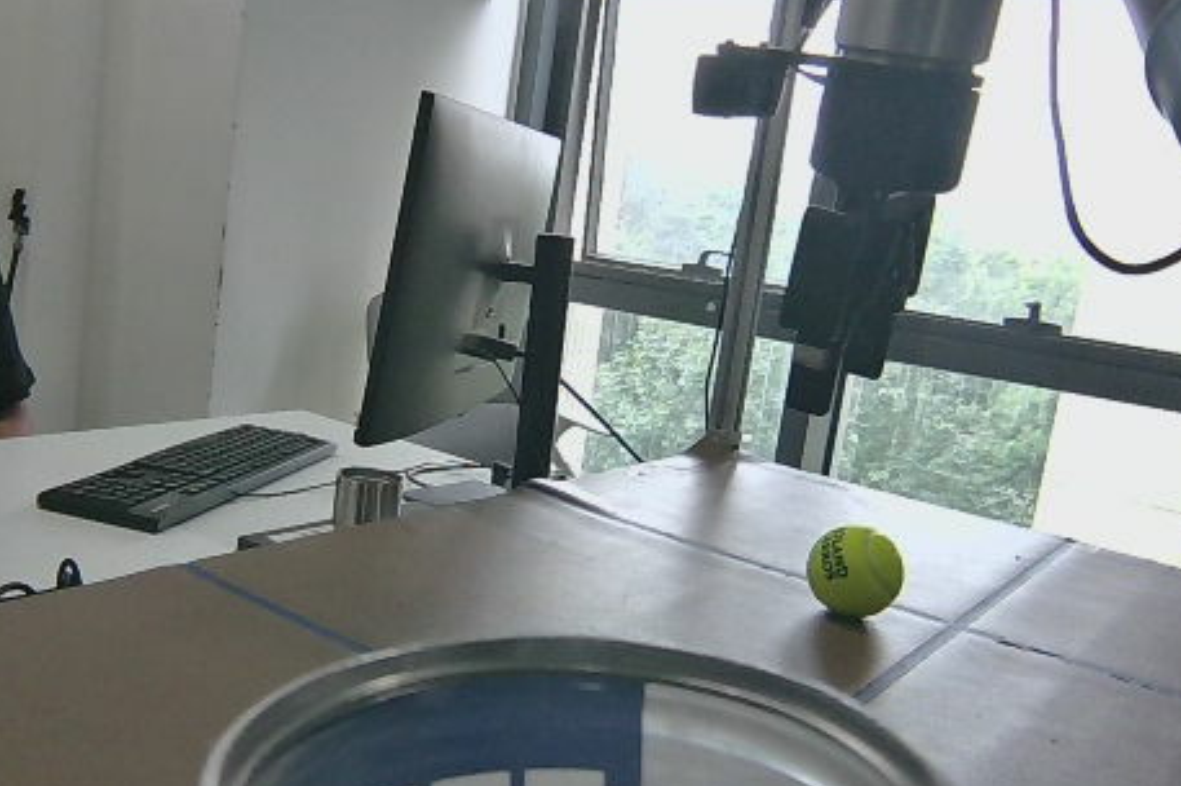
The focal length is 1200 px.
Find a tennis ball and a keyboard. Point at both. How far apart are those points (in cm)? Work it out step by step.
Tennis ball: pixel (856, 570), depth: about 85.2 cm
Keyboard: pixel (161, 489), depth: about 127.9 cm
Offset in the image plane: about 60.5 cm
Depth offset = 127.9 - 85.2 = 42.7 cm
Distance = sqrt(offset in the image plane^2 + depth offset^2) = sqrt(60.5^2 + 42.7^2) = 74.1 cm
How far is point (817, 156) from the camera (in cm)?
57.1
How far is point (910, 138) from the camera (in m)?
0.548
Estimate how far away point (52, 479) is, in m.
1.343
